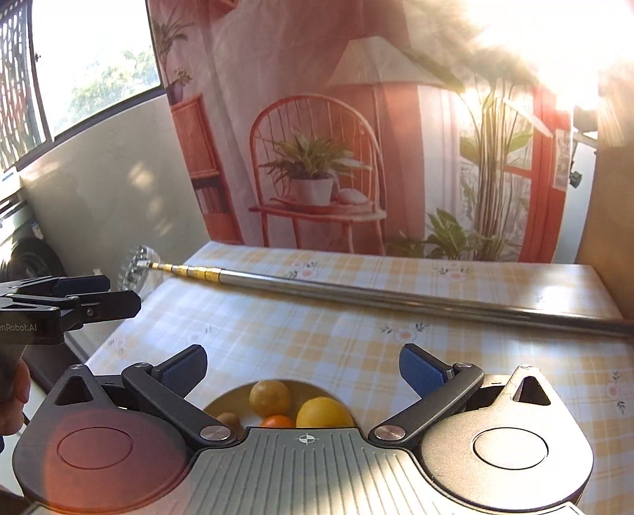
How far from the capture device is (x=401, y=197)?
2.432 feet

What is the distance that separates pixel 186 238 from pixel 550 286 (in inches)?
56.54

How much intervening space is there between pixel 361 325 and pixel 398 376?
0.341 feet

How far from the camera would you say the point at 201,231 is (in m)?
1.395

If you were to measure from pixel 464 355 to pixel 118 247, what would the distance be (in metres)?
1.494

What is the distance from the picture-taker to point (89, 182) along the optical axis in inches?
42.89

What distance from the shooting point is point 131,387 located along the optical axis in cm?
7.2

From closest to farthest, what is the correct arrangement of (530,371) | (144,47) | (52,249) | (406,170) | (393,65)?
1. (530,371)
2. (393,65)
3. (406,170)
4. (144,47)
5. (52,249)

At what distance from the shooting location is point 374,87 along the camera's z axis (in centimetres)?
58.8

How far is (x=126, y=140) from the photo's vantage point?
1064 millimetres

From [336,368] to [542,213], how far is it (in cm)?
63.4

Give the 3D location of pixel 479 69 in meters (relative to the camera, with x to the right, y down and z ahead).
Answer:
(0.385, -0.453, 0.442)

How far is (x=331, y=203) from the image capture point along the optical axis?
0.849m

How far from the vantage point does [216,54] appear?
687mm

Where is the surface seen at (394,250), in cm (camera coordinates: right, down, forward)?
(26.7, -7.9, 84.3)

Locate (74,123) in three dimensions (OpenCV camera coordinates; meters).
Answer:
(-1.181, -0.795, 1.026)

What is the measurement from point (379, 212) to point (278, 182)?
1.067 ft

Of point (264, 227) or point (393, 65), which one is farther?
point (264, 227)

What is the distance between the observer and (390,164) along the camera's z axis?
699 millimetres

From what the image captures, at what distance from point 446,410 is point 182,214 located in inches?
56.84

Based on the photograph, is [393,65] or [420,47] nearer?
[420,47]

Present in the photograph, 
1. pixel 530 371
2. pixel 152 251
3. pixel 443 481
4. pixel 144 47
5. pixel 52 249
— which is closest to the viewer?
pixel 443 481

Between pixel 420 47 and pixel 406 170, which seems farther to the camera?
pixel 406 170
